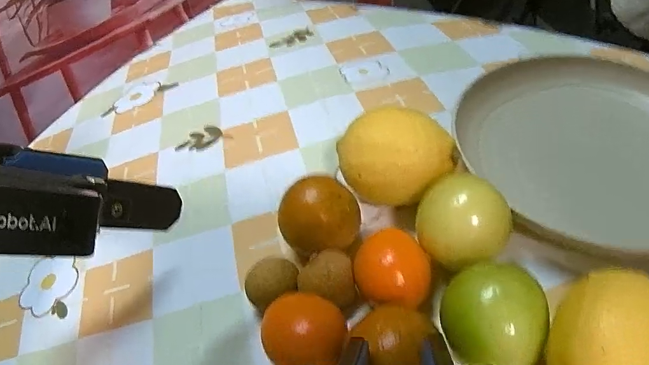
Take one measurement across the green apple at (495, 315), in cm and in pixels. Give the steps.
Physical span ~ 4.5 cm
Endpoints: (438, 309), (549, 321)
Span in the image = sqrt((549 - 438)**2 + (321 - 309)**2) = 112 px
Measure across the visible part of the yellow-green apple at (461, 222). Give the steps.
Physical span ~ 4.4 cm
Endpoints: (430, 255), (495, 189)
Span in the image = sqrt((495 - 430)**2 + (255 - 189)**2) = 93 px
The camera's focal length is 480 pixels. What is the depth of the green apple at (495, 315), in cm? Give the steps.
Depth = focal length * physical span / span in the image = 480 * 4.5 / 112 = 19.3 cm
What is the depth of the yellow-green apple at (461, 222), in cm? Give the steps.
Depth = focal length * physical span / span in the image = 480 * 4.4 / 93 = 22.7 cm
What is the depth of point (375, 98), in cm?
35.8
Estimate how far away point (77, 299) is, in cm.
25.2
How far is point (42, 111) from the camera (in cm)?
76.1
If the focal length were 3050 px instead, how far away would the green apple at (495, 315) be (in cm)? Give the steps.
Depth = focal length * physical span / span in the image = 3050 * 4.5 / 112 = 122.5 cm
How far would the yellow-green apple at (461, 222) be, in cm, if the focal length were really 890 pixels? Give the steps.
Depth = focal length * physical span / span in the image = 890 * 4.4 / 93 = 42.1 cm
